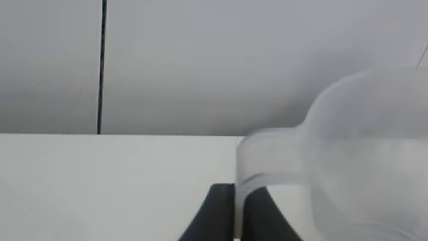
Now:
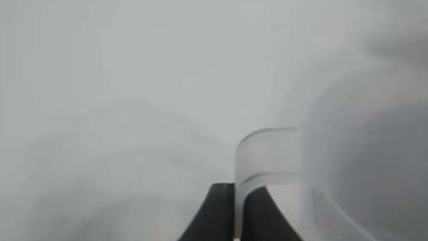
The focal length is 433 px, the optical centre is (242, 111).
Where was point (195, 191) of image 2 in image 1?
out of view
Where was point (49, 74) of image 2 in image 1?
out of view
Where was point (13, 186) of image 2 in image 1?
out of view
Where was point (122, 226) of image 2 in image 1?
out of view
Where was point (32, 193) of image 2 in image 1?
out of view
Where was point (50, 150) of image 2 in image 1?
out of view
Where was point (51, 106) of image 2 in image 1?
out of view
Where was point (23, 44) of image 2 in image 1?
out of view
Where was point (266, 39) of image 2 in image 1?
hidden
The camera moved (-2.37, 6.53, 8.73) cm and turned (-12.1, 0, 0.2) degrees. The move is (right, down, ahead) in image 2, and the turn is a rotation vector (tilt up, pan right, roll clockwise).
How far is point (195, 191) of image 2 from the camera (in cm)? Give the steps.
Same point in image 1: out of view, so can't triangulate
Depth by eye: about 20.1 cm
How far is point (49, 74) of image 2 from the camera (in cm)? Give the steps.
Same point in image 1: out of view, so can't triangulate
Depth by eye: about 23.6 cm
